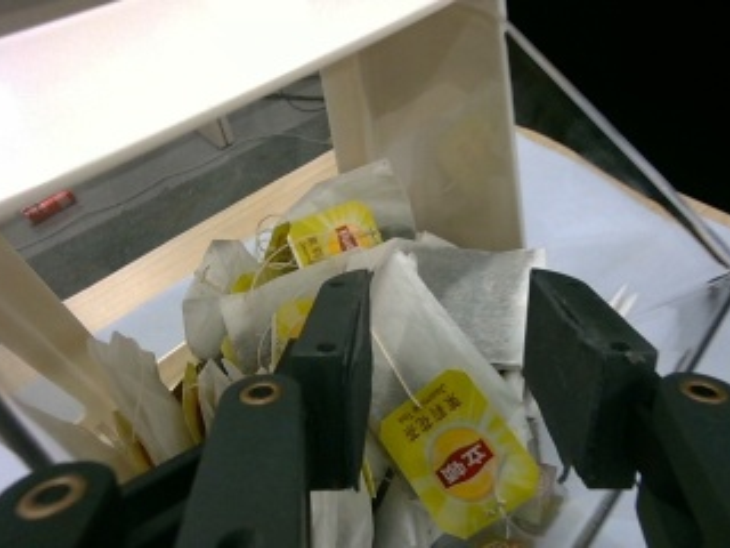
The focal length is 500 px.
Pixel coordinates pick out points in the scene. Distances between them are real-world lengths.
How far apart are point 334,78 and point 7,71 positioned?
0.098 m

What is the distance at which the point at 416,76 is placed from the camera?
0.157 m

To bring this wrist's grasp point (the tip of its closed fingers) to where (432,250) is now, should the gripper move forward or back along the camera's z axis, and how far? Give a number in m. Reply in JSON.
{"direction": "forward", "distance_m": 0.047}

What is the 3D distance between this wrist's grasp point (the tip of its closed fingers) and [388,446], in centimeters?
3.8

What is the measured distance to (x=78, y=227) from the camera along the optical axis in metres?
1.521

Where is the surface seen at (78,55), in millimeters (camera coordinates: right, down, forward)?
(-58, -44, 105)

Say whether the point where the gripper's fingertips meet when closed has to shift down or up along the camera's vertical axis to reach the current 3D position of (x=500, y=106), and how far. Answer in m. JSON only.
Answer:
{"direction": "up", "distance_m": 0.054}

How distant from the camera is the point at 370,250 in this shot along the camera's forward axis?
0.159 metres

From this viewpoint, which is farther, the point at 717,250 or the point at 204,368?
the point at 717,250

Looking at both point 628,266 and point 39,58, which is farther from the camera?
point 628,266

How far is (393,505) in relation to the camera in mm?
120

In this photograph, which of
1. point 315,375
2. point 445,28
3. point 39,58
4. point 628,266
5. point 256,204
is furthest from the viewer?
point 256,204

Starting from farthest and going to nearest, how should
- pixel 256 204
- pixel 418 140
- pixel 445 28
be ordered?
pixel 256 204, pixel 418 140, pixel 445 28

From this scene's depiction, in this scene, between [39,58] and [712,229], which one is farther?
[712,229]

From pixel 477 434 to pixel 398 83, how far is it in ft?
0.378

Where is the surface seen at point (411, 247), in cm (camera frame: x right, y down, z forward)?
(1.5, -0.8, 15.8)

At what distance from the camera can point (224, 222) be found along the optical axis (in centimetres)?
47.7

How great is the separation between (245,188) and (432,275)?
1.498 m

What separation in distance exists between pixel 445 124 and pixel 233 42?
0.076m

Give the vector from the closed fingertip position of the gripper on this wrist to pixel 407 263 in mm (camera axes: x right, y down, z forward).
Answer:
(-10, -9, 11)

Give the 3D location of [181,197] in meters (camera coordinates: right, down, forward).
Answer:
(-0.560, -0.236, 1.573)

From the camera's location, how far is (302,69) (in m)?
0.094

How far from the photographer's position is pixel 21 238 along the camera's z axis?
1508 mm

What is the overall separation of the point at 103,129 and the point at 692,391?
0.321 feet

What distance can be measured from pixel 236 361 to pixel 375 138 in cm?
9.4

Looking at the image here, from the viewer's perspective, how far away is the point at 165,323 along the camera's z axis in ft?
1.268

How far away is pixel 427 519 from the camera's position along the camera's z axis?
11.6 cm
